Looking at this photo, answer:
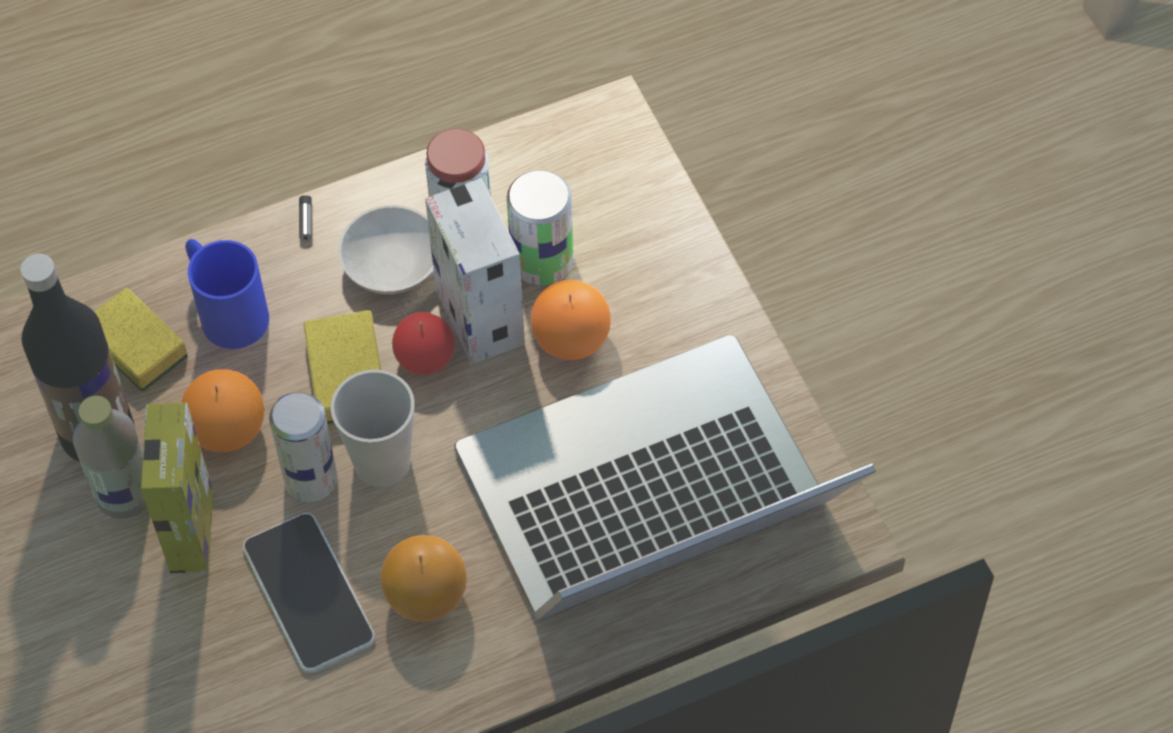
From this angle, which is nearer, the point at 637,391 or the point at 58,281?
the point at 58,281

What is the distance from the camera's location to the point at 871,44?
3.611 metres

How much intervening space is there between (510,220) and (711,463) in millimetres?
319

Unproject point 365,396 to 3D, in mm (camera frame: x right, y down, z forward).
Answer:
(-217, 29, 2455)

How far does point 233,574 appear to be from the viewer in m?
2.444

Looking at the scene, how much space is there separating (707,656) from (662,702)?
94.0 centimetres

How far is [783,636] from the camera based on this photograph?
313.3 centimetres

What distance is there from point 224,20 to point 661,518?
1485 mm

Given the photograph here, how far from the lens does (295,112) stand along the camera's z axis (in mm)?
3561

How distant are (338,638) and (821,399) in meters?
1.084

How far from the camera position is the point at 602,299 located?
253.1 cm

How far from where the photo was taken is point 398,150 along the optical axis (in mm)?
3524

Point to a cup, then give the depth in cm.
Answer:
(376,418), 248.8 cm

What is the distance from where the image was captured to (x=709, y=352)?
2.554m

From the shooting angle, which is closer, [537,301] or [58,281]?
[58,281]

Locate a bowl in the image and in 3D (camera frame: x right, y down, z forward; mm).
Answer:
(387,249), at (-209, -123, 2632)

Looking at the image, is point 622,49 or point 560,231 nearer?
point 560,231

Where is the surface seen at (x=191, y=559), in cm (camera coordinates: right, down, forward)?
(-38.1, 18.6, 242.0)

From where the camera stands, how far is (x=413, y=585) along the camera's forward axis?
2358mm
